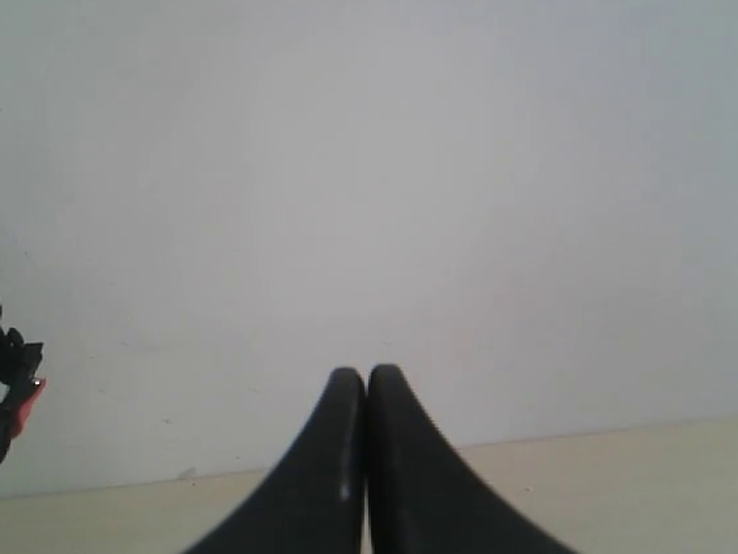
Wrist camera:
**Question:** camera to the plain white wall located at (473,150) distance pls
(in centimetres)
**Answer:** It's roughly 62.4 centimetres from the lens.

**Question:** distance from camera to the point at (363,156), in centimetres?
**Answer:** Its depth is about 62.8 centimetres.

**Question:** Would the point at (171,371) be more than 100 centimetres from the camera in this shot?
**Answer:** nope

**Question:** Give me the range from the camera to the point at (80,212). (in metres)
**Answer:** Its depth is about 0.654 metres.

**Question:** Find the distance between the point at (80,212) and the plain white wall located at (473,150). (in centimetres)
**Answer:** Around 40.1 centimetres.

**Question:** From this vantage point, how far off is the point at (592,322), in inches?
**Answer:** The camera is 26.4 inches from the point at (592,322).

